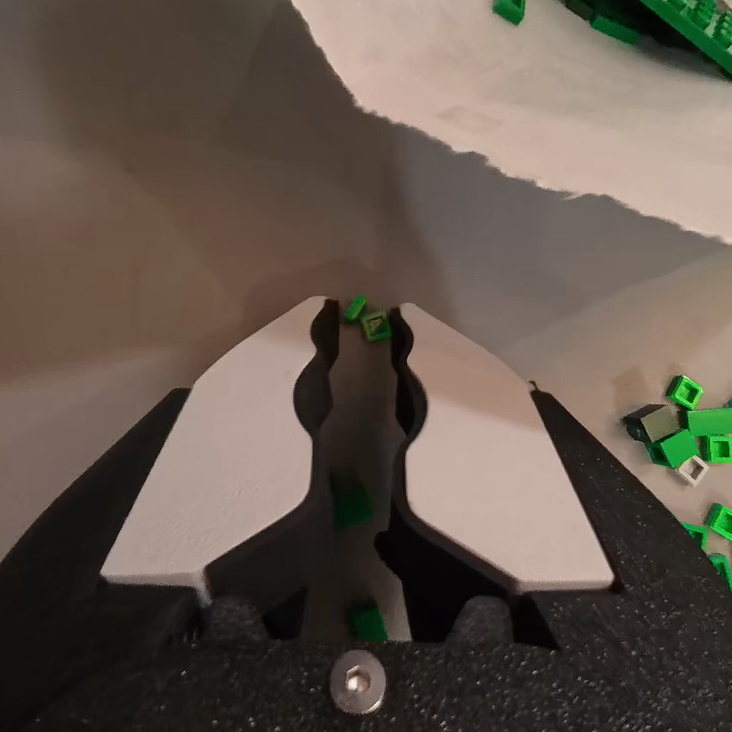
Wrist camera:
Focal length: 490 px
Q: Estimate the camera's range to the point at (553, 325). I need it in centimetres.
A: The point at (553, 325) sits about 15.1cm away.
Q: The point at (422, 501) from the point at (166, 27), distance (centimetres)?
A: The distance is about 15.9cm.
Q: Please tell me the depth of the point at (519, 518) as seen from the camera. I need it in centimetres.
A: Its depth is about 7.2cm.
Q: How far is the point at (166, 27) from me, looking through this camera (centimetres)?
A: About 14.5cm.
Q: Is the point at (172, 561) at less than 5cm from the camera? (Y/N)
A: N.
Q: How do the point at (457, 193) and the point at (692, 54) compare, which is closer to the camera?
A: The point at (692, 54) sits closer.
